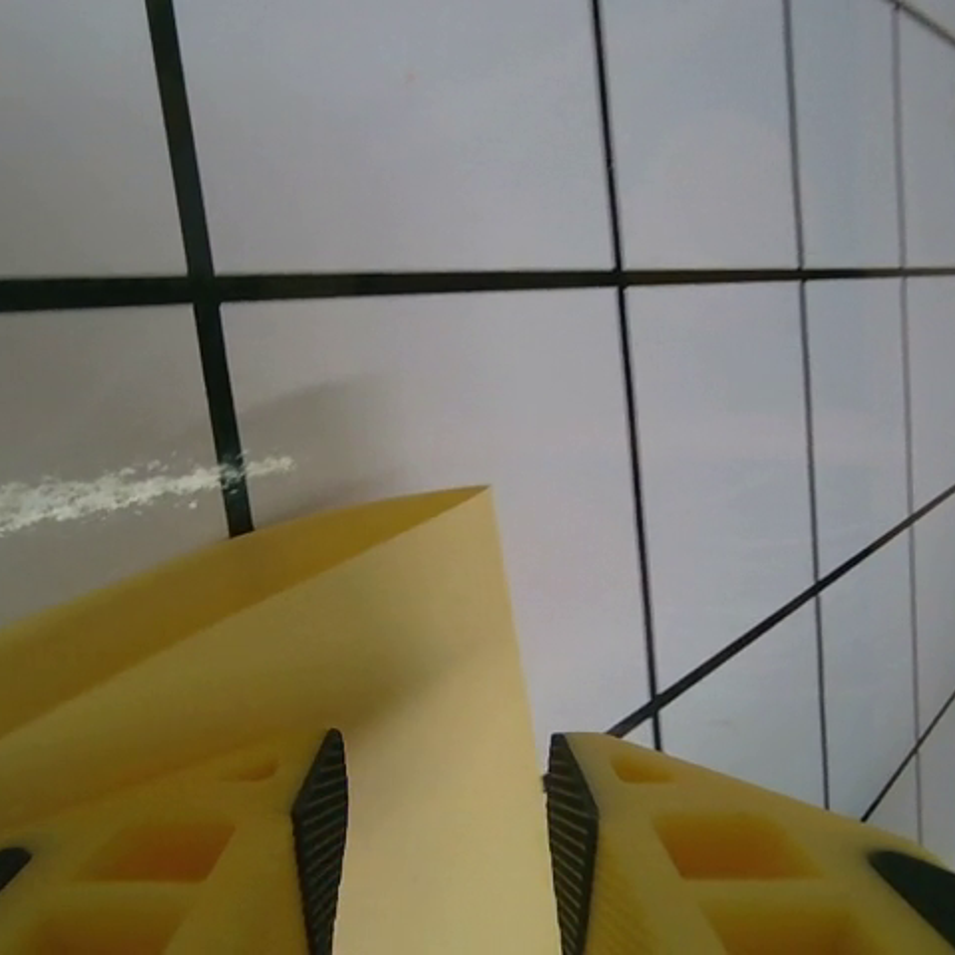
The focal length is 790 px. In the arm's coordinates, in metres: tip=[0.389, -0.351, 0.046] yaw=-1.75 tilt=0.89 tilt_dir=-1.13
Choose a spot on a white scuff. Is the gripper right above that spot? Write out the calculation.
White scuff: at (8, 508)
Where the gripper would land: (297, 716)
Offset right in the image ≈ -0.038 m
Offset up in the image ≈ 0.032 m
Image right, in the arm's axes = (cos(yaw), sin(yaw)) = (cos(-1.75), sin(-1.75)) = (-0.178, -0.984)
Image up, in the arm's axes = (-sin(yaw), cos(yaw)) = (0.984, -0.178)
Move = offset right × image right + offset up × image up = -0.038 × (-0.178, -0.984) + 0.032 × (0.984, -0.178) = (0.038, 0.032) m
Target = tip + move = (0.389, -0.351) + (0.038, 0.032) = (0.427, -0.319) m
Distance to move = √(0.038² + 0.032²) = 0.050 m
Lined up (within 0.02 m)? 0.050 ≥ 0.02, so no
